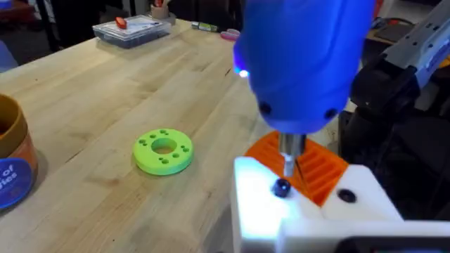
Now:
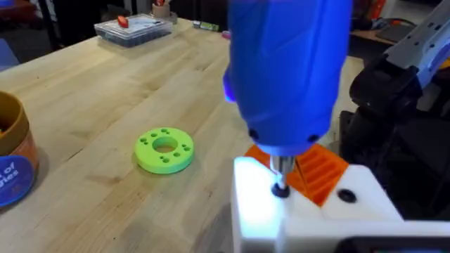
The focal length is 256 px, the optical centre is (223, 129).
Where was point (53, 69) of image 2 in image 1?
[51, 71]
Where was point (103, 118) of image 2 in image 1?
[102, 119]
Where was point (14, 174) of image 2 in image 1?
[13, 177]
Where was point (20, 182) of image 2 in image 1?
[19, 184]
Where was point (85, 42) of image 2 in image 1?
[83, 44]
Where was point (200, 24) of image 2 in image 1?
[198, 25]
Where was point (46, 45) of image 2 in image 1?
[45, 47]
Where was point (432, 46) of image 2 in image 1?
[431, 46]
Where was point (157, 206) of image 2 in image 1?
[156, 208]
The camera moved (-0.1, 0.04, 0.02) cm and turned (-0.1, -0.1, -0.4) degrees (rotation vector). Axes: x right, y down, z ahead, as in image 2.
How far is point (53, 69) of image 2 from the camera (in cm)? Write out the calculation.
Match in image 1: (51, 71)
Lens distortion: small
Without the rotation = (51, 71) rotated by (0.1, 0.1, 0.4) degrees = (52, 69)
Parallax in x = 52 − 53 = -1 px, too small to triangulate
Estimated depth ≈ 57.3 cm
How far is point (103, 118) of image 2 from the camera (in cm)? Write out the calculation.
Match in image 1: (102, 119)
Lens distortion: small
Without the rotation = (102, 119) rotated by (0.1, 0.1, 0.4) degrees = (103, 118)
Parallax in x = 103 − 103 = 0 px, too small to triangulate
Estimated depth ≈ 45.4 cm
